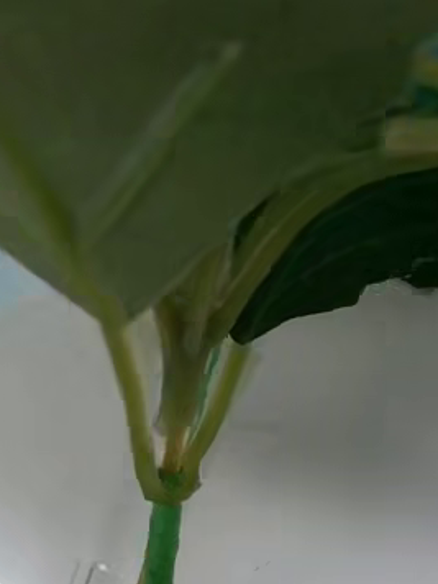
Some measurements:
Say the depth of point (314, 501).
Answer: 18.1 cm
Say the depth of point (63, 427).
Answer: 18.7 cm
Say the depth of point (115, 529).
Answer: 18.3 cm
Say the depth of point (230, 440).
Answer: 18.4 cm
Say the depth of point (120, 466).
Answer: 18.5 cm
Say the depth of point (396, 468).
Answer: 18.1 cm
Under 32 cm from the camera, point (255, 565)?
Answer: yes
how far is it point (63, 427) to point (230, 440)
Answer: 5.0 cm
